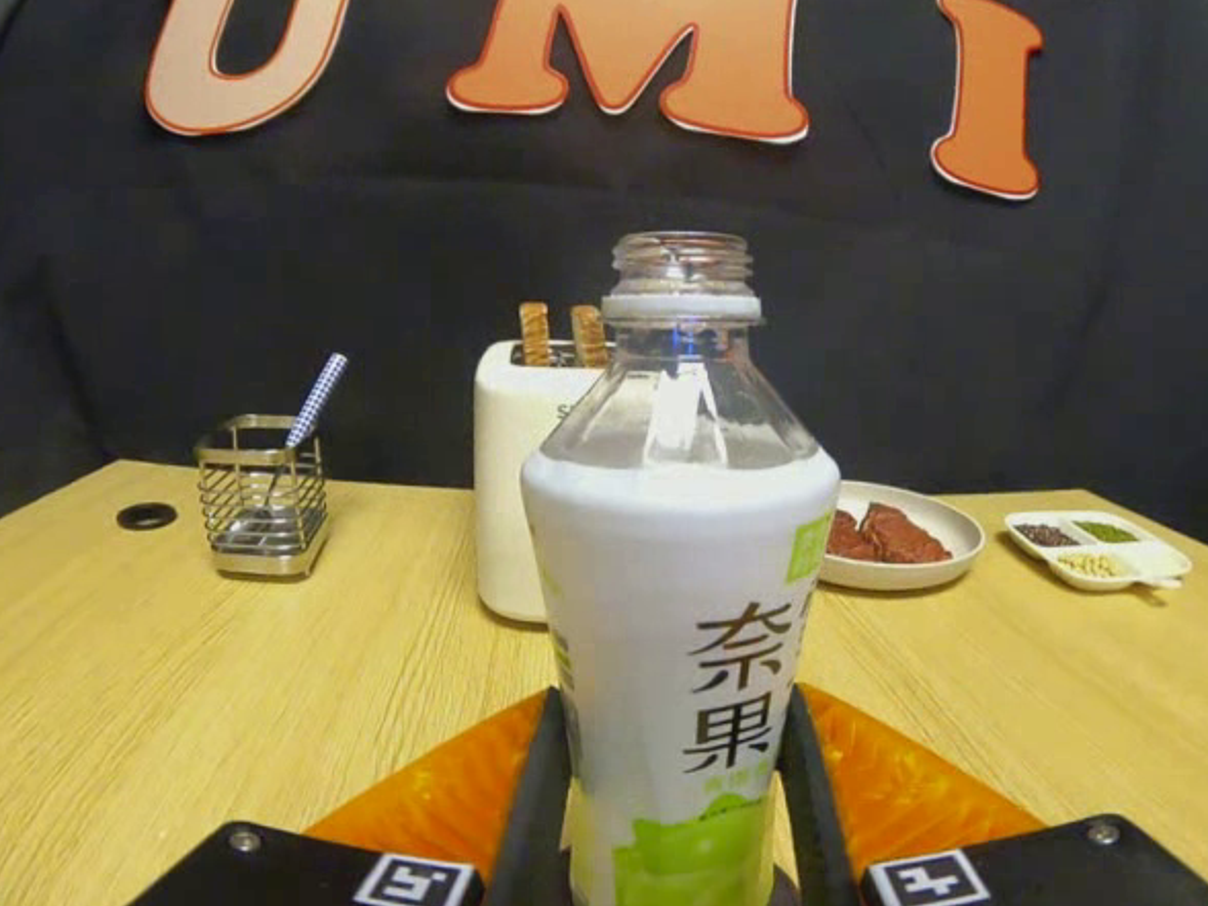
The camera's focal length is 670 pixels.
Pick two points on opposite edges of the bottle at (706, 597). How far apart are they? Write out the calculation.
Actual size ~ 4.4 cm
Opposite edges: (540, 569), (805, 614)
Size in the image = sqrt((805 - 540)**2 + (614 - 569)**2) = 269 px
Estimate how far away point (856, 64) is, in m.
0.590
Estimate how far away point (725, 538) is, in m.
0.095
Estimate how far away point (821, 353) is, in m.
0.644
